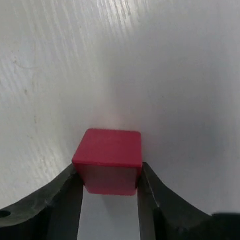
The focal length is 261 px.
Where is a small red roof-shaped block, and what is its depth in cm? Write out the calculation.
Pixel: (107, 149)
Edges: (72, 159), (142, 164)
Size in pixels = √((142 - 72)² + (164 - 159)²) = 70 px
True size ≈ 3.3 cm
Distance from the camera = focal length · true size / size in pixels = 261 · 3.3 / 70 = 12.3 cm
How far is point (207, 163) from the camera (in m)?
0.147
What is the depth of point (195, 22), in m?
0.122
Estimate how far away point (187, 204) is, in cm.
8.6
